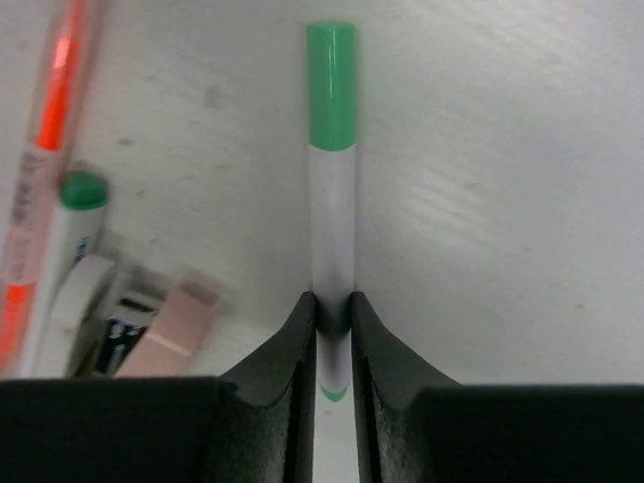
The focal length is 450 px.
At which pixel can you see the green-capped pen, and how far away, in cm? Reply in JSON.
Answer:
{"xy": [333, 188], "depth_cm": 12.5}

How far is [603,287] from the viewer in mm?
143

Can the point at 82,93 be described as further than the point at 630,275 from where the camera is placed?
No

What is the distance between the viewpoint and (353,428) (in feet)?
0.58

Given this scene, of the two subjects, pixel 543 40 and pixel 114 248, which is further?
pixel 114 248

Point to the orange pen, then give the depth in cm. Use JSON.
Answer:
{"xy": [46, 165], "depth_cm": 12.5}

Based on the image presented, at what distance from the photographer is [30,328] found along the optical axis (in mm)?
150

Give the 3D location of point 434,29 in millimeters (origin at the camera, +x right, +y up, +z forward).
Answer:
(28, 53, 109)

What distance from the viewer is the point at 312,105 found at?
0.12 metres

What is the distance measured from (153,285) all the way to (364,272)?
0.224 ft

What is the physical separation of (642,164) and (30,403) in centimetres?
14.8

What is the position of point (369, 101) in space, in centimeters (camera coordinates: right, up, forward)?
(1.3, 3.7, 11.8)

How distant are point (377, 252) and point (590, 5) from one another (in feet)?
0.28

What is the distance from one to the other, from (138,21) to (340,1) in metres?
0.05

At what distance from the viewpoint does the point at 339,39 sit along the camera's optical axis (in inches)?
4.22

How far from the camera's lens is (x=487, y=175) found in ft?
0.41

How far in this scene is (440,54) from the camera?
112mm

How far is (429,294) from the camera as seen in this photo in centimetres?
14.6
